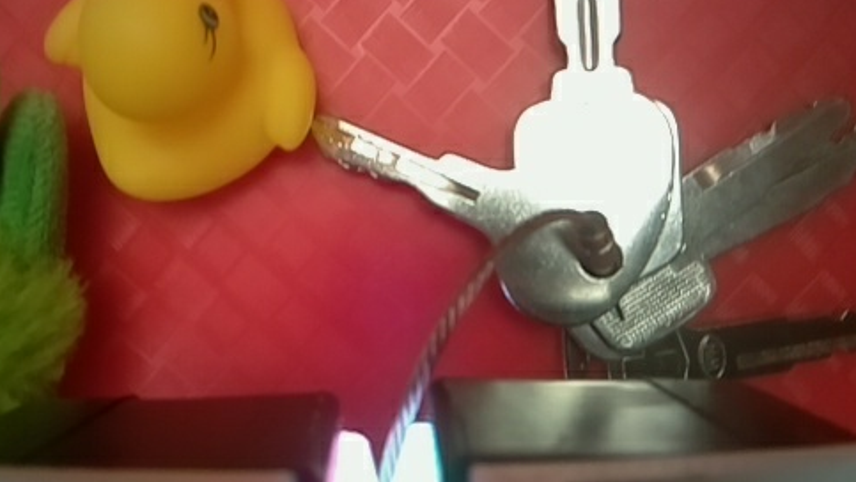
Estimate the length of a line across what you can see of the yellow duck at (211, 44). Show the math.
Actual size ≈ 2.9 cm
Edges: (86, 107), (286, 7)
Size in the image = √((286 - 86)² + (107 - 7)²) = 224 px
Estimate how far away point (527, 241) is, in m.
0.084
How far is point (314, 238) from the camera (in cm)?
8.9
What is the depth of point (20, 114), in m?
0.072
